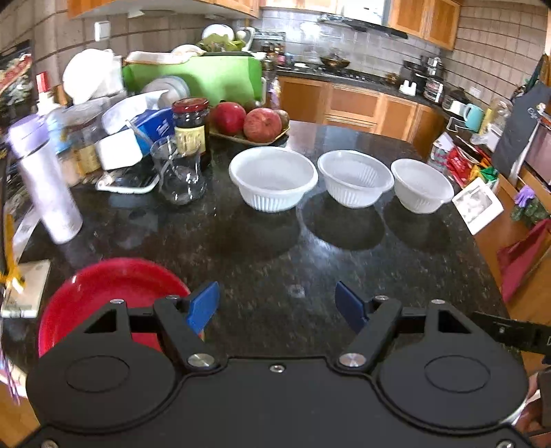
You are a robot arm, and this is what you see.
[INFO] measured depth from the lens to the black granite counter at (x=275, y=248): 0.317 m
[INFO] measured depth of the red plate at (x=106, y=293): 0.233 m
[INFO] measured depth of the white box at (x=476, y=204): 1.208 m
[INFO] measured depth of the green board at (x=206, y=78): 0.560 m
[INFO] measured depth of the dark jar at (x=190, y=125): 0.372 m
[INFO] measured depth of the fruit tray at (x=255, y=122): 0.469 m
